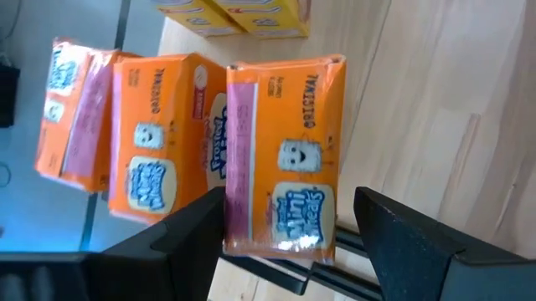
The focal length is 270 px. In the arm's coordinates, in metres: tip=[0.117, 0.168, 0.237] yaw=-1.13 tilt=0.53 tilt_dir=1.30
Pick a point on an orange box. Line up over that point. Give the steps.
Orange box: at (170, 97)
Where the gripper would land: (294, 200)
Gap right in the picture ~ -0.039 m
Gap up in the picture ~ 0.041 m
Picture right, in the arm's axes = (cos(yaw), sin(yaw)) = (cos(-1.13), sin(-1.13)) = (0.427, -0.904)
Picture up, in the arm's axes = (-sin(yaw), cos(yaw)) = (0.904, 0.427)
Move = gap right * picture right + gap up * picture up = -0.039 * (0.427, -0.904) + 0.041 * (0.904, 0.427) = (0.020, 0.053) m
New position = tip + move = (0.117, 0.168) + (0.020, 0.053) = (0.137, 0.221) m
Distance to move = sqrt(0.020**2 + 0.053**2) = 0.057 m
Lined up before moving (within 0.02 m)? 0.057 >= 0.02, so no
